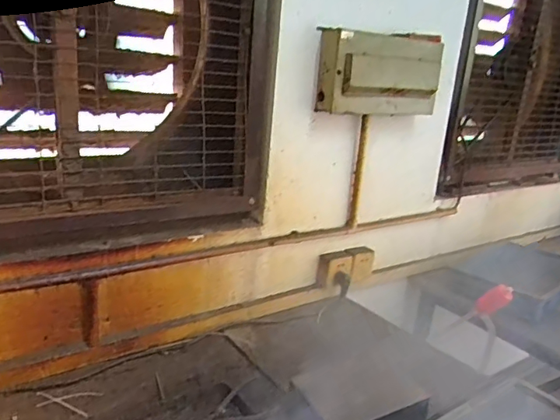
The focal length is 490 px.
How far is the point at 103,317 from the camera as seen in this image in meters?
1.02

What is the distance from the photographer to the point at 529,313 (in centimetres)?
135.8

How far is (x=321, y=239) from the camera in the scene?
1.33 m

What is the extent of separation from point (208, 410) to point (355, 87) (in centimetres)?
76.0

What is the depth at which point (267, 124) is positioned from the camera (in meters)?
1.15

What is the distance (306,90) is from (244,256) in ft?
1.39

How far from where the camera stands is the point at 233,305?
1237 mm

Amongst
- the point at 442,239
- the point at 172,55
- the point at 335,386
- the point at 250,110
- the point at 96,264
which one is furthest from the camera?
the point at 442,239

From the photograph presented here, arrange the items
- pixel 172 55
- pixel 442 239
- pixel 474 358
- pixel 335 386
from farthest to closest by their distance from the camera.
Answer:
pixel 442 239
pixel 474 358
pixel 172 55
pixel 335 386

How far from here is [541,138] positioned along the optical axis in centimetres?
201.3

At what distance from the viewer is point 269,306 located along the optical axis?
53.94 inches

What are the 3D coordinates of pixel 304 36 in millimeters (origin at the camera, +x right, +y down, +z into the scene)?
(56, -397, 1128)

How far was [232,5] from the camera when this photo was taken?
105.8 centimetres

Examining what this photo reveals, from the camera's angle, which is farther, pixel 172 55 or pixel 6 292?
pixel 172 55

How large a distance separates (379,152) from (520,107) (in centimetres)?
72.3

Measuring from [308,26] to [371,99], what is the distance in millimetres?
235

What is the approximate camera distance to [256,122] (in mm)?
1130

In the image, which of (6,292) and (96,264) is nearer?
(6,292)

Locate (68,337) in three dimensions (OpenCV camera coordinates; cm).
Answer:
(-42.2, 25.3, 98.3)

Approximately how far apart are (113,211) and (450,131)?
3.683 ft

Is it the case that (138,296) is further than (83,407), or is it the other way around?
(138,296)

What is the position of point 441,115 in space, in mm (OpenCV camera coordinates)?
(491, -288, 1502)

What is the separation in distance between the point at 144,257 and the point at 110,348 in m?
0.20
